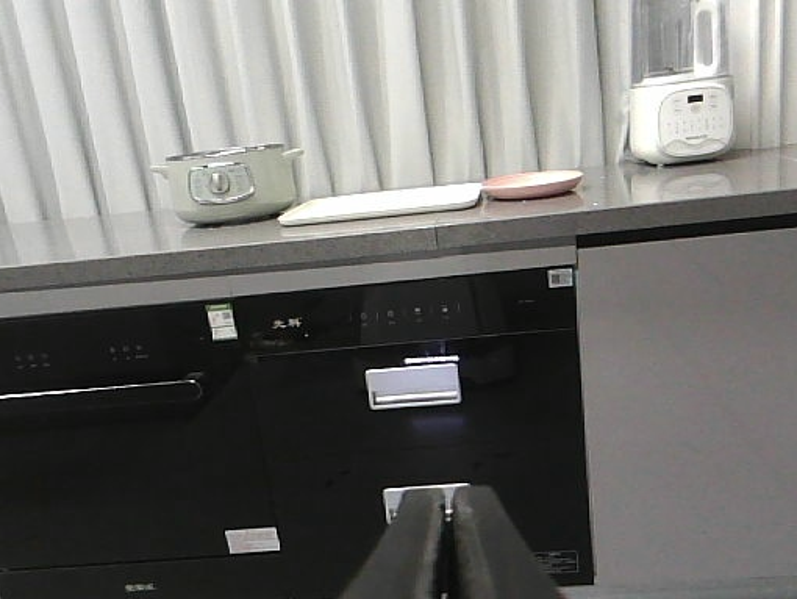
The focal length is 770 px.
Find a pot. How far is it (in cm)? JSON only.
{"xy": [236, 183], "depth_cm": 148.7}
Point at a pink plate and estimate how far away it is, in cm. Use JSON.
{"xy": [521, 186], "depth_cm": 140.1}
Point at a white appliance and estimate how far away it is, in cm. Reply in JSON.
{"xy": [680, 82], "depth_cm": 157.9}
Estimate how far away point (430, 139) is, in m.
1.856
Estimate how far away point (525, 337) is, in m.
1.335
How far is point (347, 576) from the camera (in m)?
1.520
